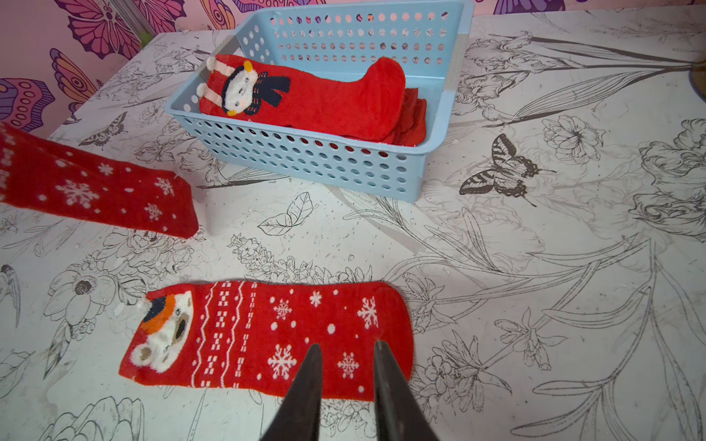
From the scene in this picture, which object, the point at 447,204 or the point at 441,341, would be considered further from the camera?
the point at 447,204

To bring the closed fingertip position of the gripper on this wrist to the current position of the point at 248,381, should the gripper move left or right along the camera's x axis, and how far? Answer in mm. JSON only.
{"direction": "left", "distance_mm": 80}

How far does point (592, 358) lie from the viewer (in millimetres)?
173

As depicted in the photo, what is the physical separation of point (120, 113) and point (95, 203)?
1.228ft

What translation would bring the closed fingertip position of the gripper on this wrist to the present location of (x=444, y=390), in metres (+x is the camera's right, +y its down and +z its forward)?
(0.070, 0.067, 0.084)

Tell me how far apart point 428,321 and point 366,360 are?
5.8 cm

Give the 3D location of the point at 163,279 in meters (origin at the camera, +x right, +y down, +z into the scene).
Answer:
(-0.196, 0.063, 0.266)

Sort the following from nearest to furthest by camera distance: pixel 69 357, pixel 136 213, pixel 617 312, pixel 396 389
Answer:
1. pixel 396 389
2. pixel 617 312
3. pixel 136 213
4. pixel 69 357

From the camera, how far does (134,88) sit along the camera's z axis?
486 mm

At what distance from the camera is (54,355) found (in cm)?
24.6

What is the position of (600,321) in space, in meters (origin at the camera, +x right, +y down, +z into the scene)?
(0.186, 0.072, 0.182)

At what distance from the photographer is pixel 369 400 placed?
0.596 ft

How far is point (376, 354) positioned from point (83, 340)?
0.327 m

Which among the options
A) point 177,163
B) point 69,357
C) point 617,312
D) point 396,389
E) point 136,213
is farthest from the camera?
point 177,163

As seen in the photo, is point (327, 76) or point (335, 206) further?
point (327, 76)

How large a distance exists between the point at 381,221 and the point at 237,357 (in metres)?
0.171

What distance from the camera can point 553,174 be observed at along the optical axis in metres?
0.243

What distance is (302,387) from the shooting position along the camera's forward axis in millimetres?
72

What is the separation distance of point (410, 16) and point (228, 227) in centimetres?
31.4

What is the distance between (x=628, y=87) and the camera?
0.277m

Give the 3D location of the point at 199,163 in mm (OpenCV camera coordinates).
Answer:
(-204, -69, 346)

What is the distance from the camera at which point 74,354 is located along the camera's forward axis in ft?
0.800

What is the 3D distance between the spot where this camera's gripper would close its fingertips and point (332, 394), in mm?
117

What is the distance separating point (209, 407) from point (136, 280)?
0.521 feet

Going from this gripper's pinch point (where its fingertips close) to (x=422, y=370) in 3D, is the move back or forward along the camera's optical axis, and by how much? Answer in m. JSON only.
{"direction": "forward", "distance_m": 0.092}

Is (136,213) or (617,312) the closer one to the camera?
(617,312)

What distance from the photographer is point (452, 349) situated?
190mm
